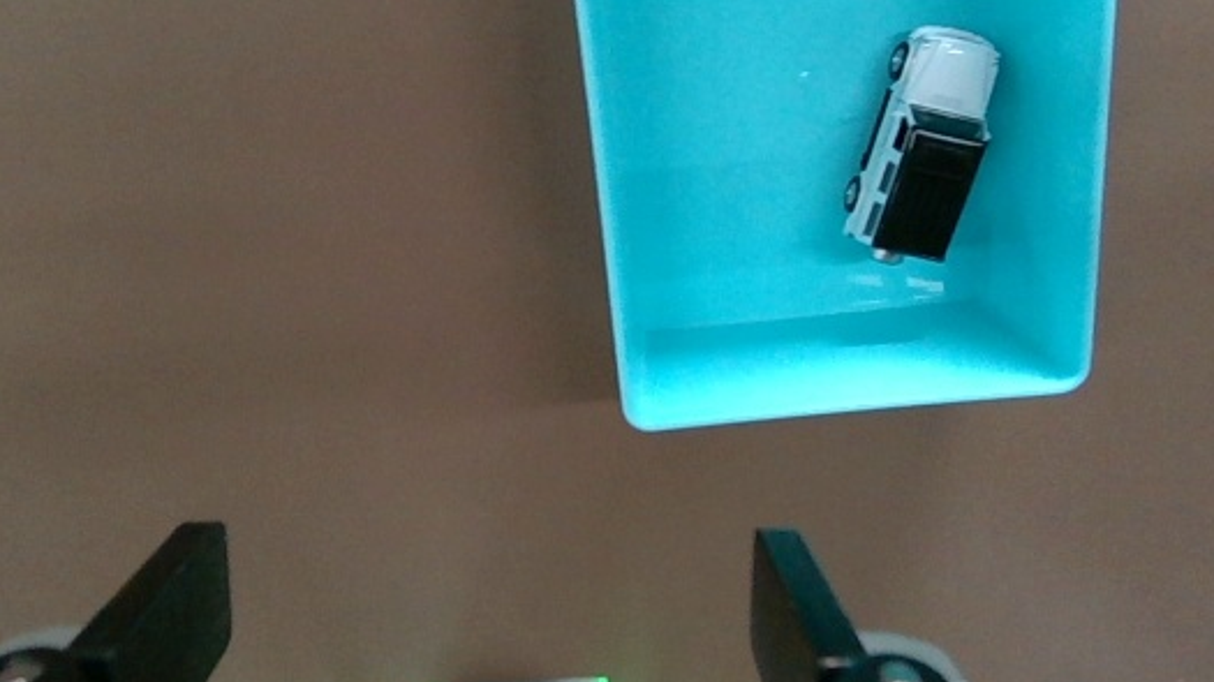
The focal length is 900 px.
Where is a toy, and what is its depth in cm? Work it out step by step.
Location: (930, 137)
Edges: (883, 262), (963, 30)
Size in the image = √((963 − 883)² + (262 − 30)²) = 245 px
Real size ≈ 13.3 cm
Depth = focal length × real size / size in the image = 900 × 13.3 / 245 = 48.9 cm
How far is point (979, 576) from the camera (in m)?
0.619
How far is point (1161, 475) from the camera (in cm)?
58.7
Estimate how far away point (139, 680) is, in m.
0.118
